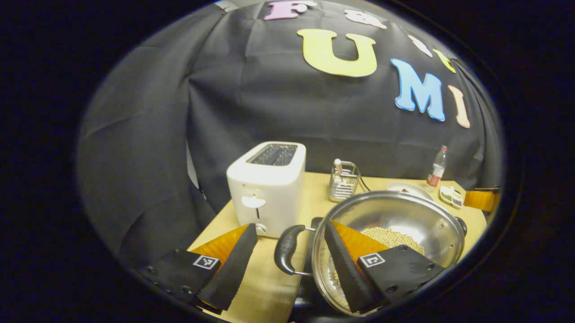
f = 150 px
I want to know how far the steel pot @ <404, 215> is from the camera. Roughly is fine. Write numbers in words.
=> Twenty-two centimetres.
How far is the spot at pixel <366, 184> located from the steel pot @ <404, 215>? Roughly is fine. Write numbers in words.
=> Twenty-nine centimetres.
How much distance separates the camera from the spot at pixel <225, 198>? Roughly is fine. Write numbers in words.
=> Sixty-seven centimetres.
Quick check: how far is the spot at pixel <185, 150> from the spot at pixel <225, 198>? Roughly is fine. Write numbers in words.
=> Thirty-four centimetres.
